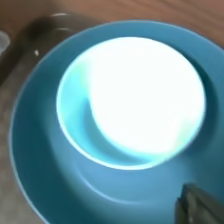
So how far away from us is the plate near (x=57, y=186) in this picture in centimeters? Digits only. 26.9
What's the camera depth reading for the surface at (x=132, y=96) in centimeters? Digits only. 29.8
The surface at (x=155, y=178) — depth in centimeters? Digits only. 27.8
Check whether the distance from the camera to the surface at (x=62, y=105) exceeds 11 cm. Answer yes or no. Yes.
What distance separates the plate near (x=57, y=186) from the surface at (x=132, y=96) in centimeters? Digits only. 10.8
